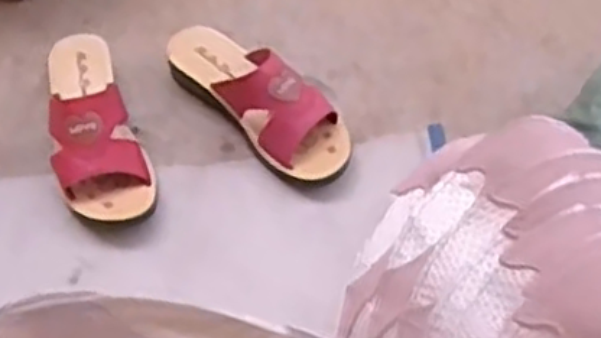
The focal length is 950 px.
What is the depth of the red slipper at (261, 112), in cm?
95.5
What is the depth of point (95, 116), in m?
0.90
